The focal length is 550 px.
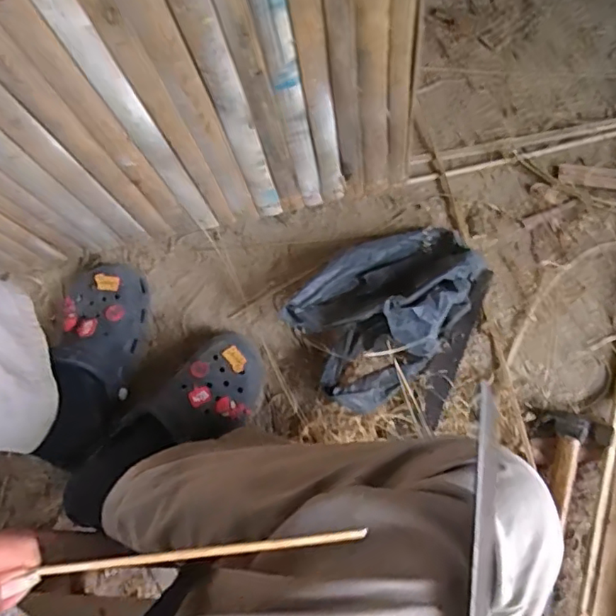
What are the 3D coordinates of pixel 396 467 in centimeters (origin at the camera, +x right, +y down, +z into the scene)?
(7.2, 12.4, 44.0)

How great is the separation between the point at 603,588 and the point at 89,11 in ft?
2.397

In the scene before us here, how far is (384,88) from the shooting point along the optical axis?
522mm

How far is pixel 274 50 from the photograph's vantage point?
45.7cm

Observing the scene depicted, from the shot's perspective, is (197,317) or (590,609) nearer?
(590,609)

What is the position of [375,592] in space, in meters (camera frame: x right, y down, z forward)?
(0.045, 0.177, 0.359)

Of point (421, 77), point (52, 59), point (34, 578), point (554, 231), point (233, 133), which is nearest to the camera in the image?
point (34, 578)

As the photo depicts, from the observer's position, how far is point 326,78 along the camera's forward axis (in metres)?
0.502

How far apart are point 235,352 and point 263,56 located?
13.60 inches

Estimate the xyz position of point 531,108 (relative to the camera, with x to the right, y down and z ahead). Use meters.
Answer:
(0.339, -0.303, 0.772)

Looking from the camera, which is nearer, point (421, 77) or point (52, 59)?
point (52, 59)

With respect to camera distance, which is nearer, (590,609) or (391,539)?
(391,539)

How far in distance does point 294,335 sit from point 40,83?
1.299 ft

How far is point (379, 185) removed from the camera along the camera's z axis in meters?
0.709

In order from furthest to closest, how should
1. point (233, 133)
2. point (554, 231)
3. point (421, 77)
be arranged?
point (421, 77), point (554, 231), point (233, 133)

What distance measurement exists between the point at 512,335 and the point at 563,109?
367 millimetres

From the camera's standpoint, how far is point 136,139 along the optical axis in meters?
0.542

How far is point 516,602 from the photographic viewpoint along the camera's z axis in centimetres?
34.4

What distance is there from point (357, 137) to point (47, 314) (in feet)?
1.596

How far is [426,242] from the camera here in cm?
69.9

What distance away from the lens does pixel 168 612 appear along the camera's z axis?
395mm

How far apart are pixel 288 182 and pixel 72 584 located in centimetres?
45.5

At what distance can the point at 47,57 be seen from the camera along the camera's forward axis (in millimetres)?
429
